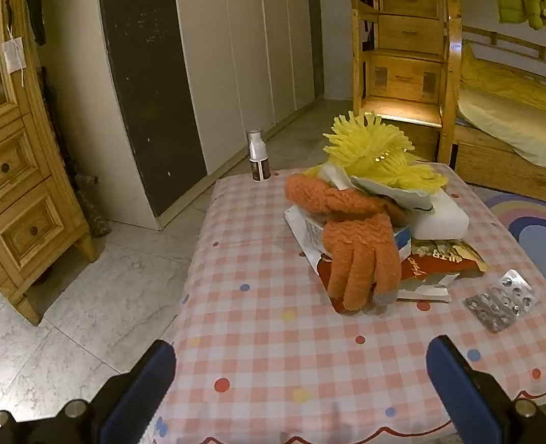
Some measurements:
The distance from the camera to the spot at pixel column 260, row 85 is 1781 mm.
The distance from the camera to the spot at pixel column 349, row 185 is 279 mm.
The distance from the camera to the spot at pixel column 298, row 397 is 232 mm.
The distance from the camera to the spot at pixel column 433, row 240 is 323 mm.
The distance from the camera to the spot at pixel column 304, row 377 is 249 mm.
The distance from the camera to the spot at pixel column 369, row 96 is 1657 mm.
